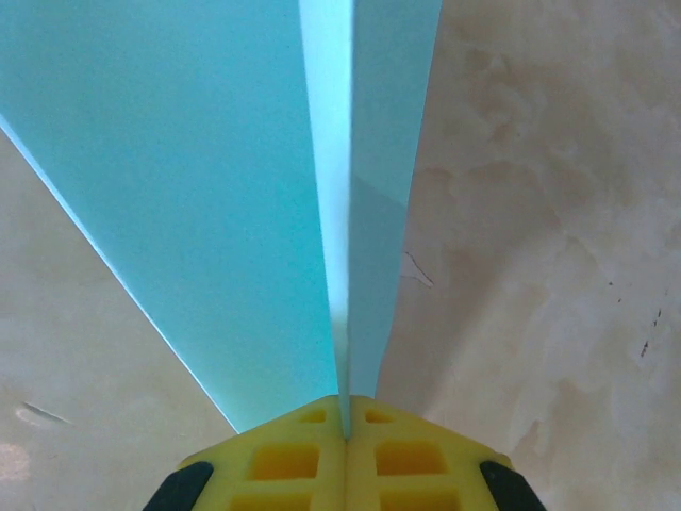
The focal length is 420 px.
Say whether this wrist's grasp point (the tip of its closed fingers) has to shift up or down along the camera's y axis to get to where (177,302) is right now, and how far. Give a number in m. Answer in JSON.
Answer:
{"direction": "up", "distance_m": 0.026}

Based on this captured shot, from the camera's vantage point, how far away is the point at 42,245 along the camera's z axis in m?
0.084

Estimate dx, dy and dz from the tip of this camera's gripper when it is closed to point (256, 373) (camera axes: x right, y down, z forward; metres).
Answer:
(-0.021, -0.008, 0.008)

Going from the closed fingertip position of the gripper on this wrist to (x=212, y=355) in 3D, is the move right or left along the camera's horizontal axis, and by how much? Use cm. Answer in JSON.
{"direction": "left", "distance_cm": 3.1}

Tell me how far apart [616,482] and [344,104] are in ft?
0.556

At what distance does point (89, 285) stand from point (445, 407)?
0.328ft

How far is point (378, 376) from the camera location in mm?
115

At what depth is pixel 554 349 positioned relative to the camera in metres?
0.143

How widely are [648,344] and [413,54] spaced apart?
143mm

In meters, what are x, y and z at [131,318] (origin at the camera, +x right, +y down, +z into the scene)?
(-0.046, 0.013, 0.091)

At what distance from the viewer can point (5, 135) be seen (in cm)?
8.2

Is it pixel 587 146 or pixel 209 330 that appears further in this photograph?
pixel 587 146

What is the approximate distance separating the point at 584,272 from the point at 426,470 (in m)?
0.111

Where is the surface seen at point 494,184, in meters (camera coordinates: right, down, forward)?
(0.048, -0.024, 0.130)

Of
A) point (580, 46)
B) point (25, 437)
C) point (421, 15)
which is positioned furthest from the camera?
point (580, 46)

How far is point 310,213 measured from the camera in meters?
0.105

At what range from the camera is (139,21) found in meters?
0.088

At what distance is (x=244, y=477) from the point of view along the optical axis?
6.1 cm

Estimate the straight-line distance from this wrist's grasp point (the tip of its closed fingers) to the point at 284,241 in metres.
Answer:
0.043

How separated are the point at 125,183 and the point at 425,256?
0.079m

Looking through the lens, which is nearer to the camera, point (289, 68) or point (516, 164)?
point (289, 68)

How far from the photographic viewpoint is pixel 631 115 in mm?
156

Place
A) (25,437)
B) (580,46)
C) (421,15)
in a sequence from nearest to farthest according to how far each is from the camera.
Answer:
(25,437)
(421,15)
(580,46)

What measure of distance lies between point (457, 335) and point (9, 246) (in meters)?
0.113

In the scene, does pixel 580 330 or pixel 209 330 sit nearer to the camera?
pixel 209 330

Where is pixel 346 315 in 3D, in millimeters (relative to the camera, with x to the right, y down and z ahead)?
(1, 14, 109)

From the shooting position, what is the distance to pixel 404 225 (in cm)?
11.8
